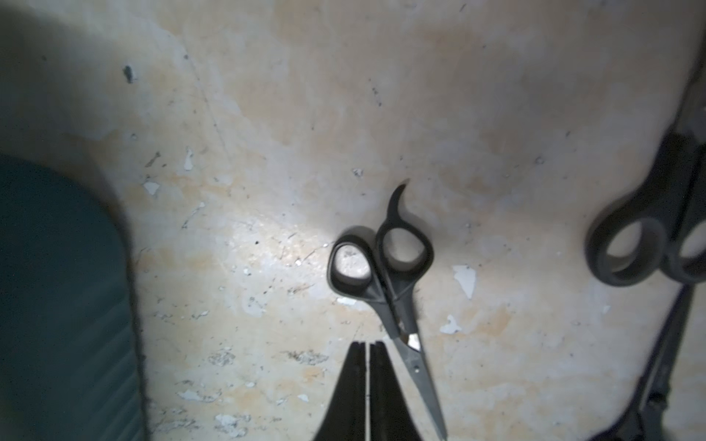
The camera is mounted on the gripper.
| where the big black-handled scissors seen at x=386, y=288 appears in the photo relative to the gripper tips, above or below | above |
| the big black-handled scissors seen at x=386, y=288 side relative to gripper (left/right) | right |
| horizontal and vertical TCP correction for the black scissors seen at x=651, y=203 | right: 0.128 m / up: 0.045 m |
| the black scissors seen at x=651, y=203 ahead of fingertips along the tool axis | 0.038 m |
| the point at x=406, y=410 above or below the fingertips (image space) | below |
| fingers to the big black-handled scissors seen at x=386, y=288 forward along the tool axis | 0.038 m |
